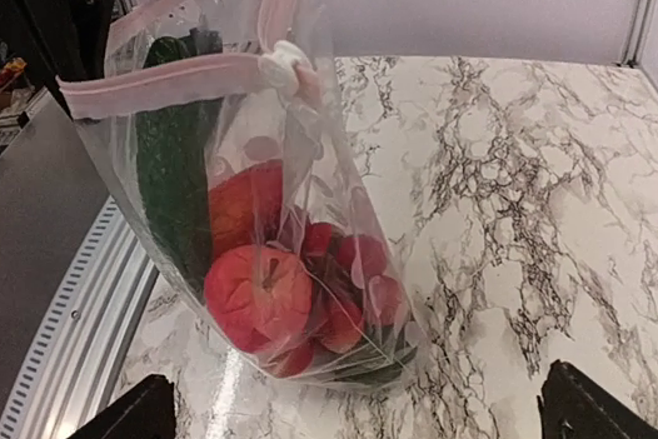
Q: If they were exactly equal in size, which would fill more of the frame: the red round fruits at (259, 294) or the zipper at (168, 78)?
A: The zipper
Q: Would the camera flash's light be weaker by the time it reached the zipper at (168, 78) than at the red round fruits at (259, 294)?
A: No
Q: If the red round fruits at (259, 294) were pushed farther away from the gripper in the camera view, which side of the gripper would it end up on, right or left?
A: Left
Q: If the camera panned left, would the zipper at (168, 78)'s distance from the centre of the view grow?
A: No
